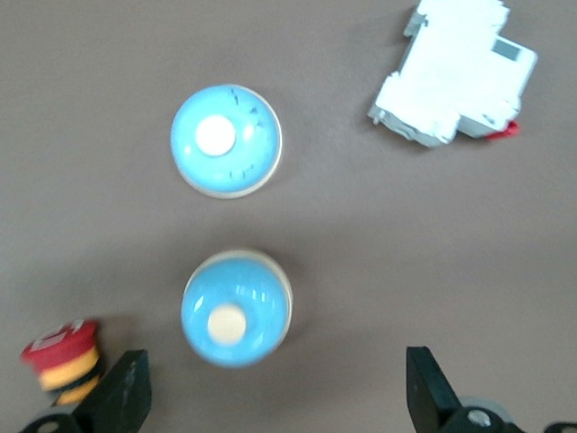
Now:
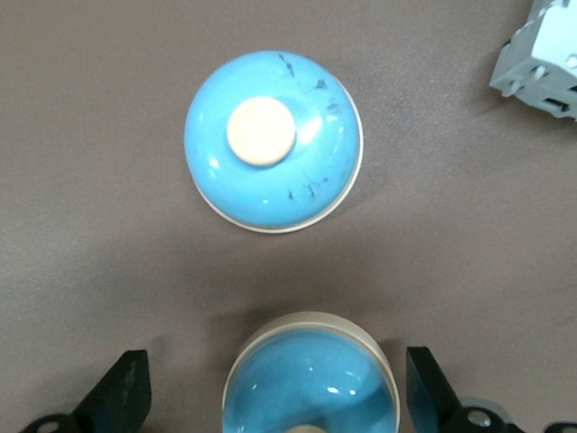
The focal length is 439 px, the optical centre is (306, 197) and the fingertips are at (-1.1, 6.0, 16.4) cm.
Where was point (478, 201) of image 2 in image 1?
[354, 187]
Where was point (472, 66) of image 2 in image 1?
[357, 101]
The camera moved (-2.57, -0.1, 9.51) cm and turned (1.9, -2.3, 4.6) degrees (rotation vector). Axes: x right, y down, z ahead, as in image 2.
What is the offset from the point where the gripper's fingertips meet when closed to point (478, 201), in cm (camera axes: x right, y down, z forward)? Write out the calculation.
In image 1: (354, 187)
Lens distortion: small
With the camera's turn undone = (354, 187) rotated by (-1.9, 2.3, -4.6) degrees = (372, 197)
Disparity in x = 372 - 478 = -106 px
Pixels from centre = 372 - 306 = 66 px
Depth = (focal length * move right - pixels from centre * move ahead) / disparity = (439 * (-2.57) - 66 * 9.51) / (-106) = (-1128.23 - 627.66) / (-106) = -1755.89 / (-106) = 16.6 cm
Right of the camera = (x - centre x) * depth / focal length = (478 - 306) * 16.6 / 439 = 6.5 cm
Down from the camera = (y - centre y) * depth / focal length = (201 - 197) * 16.6 / 439 = 0.2 cm
From the fingertips = (right, down, depth) - fingertips = (6.5, 0.2, 16.6) - (-1.1, 6.0, 16.4) = (7.6, -5.8, 0.2) cm
Between the fingers? no
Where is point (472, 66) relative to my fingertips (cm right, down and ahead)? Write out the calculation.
In image 1: (357, 101)
Lens distortion: small
With the camera's turn undone = (357, 101) rotated by (-1.9, 2.3, -4.6) degrees = (367, 111)
Disparity in x = 367 - 472 = -105 px
Pixels from centre = 367 - 306 = 61 px
Depth = (focal length * move right - pixels from centre * move ahead) / disparity = (439 * (-2.57) - 61 * 9.51) / (-105) = (-1128.23 - 580.11) / (-105) = -1708.34 / (-105) = 16.3 cm
Right of the camera = (x - centre x) * depth / focal length = (472 - 306) * 16.3 / 439 = 6.2 cm
Down from the camera = (y - centre y) * depth / focal length = (66 - 197) * 16.3 / 439 = -4.9 cm
From the fingertips = (right, down, depth) - fingertips = (6.2, -4.9, 16.3) - (-1.1, 6.0, 16.4) = (7.3, -10.9, -0.1) cm
Between the fingers? no
